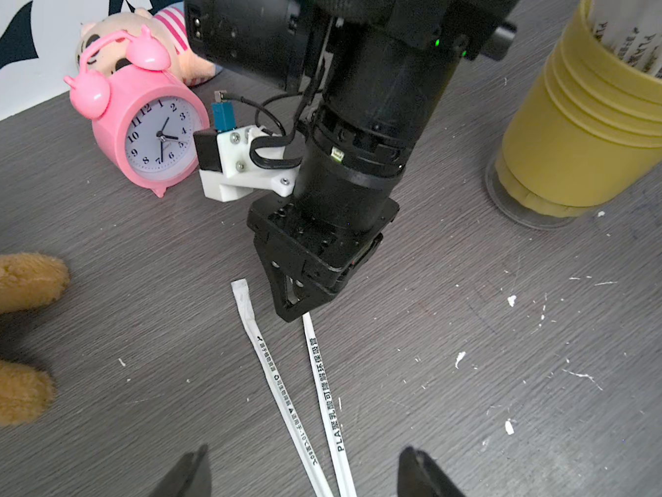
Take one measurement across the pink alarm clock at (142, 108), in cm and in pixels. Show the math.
Real span ~ 9.3 cm
Edges: (96, 140), (182, 82)
Span in the image = sqrt((182 - 96)**2 + (140 - 82)**2) = 104 px
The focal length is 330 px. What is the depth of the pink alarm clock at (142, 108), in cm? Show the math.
Distance = focal length * real span / span in the image = 330 * 9.3 / 104 = 29.5 cm
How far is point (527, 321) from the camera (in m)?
0.30
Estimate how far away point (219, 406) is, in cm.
28.7
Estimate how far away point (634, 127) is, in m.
0.22
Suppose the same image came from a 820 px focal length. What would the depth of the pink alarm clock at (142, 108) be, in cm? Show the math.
Distance = focal length * real span / span in the image = 820 * 9.3 / 104 = 73.3 cm
